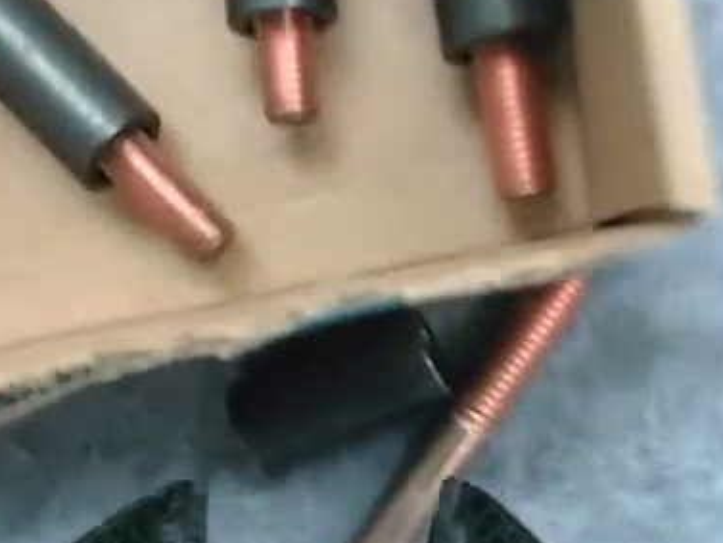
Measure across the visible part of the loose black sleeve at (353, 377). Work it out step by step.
True size ≈ 3.6 cm
Opposite edges: (231, 425), (439, 345)
Apparent size = √((439 - 231)² + (425 - 345)²) = 223 px
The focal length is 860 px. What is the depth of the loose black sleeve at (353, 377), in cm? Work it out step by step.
Depth = focal length × true size / apparent size = 860 × 3.6 / 223 = 13.9 cm
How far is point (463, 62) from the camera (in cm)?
13.5
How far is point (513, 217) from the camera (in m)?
0.139
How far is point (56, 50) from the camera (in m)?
0.142
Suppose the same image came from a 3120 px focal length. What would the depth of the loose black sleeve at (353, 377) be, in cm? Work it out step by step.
Depth = focal length × true size / apparent size = 3120 × 3.6 / 223 = 50.4 cm
